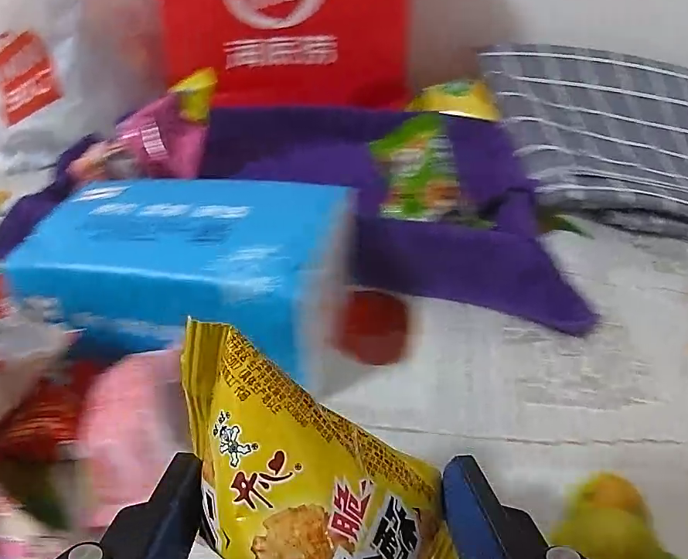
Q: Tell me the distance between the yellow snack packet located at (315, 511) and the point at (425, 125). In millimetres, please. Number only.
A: 221
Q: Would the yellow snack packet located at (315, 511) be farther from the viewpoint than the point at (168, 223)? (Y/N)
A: N
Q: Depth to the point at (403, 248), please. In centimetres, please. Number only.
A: 24.0
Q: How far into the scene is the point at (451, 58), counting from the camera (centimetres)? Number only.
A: 47.3
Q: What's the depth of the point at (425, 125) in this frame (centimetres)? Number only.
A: 25.6
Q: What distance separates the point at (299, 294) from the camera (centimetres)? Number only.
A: 16.4
